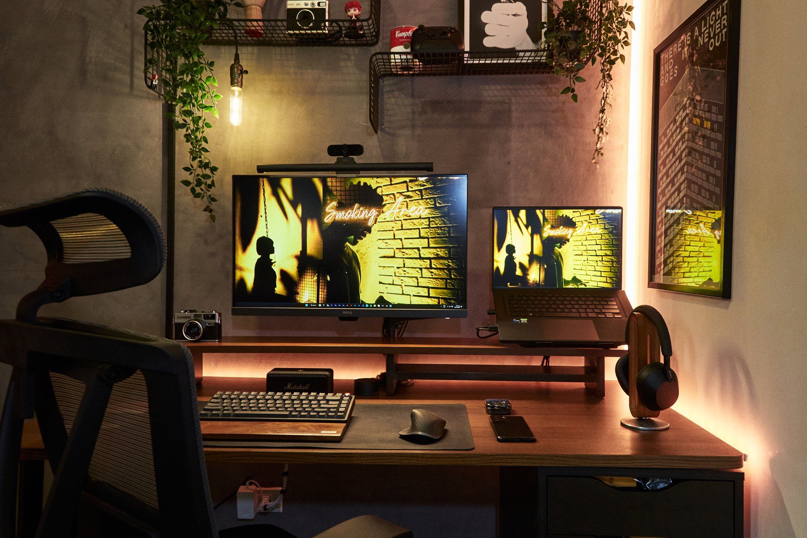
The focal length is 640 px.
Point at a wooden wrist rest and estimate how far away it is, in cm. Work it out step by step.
Pixel: (272, 430)
Endpoints: (201, 428), (344, 431)
Size in pixels = √((344 − 201)² + (431 − 428)²) = 143 px
Physical size ≈ 29.4 cm
Depth = focal length × physical size ÷ size in pixels = 640 × 29.4 ÷ 143 = 131.6 cm
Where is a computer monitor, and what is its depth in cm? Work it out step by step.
Pixel: (350, 245)
Endpoints: (232, 244), (466, 247)
Size in pixels = √((466 − 232)² + (247 − 244)²) = 234 px
Physical size ≈ 63.5 cm
Depth = focal length × physical size ÷ size in pixels = 640 × 63.5 ÷ 234 = 173.7 cm
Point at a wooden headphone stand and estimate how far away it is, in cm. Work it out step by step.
Pixel: (637, 361)
Endpoints: (640, 312), (642, 429)
Size in pixels = √((642 − 640)² + (429 − 312)²) = 117 px
Physical size ≈ 26.0 cm
Depth = focal length × physical size ÷ size in pixels = 640 × 26.0 ÷ 117 = 142.2 cm
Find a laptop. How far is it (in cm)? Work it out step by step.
Pixel: (560, 276)
Endpoints: (532, 207), (587, 346)
Size in pixels = √((587 − 532)² + (346 − 207)²) = 149 px
Physical size ≈ 40.7 cm
Depth = focal length × physical size ÷ size in pixels = 640 × 40.7 ÷ 149 = 174.8 cm
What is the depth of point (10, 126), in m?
1.89
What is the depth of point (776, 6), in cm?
120.9
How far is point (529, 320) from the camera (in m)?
1.64
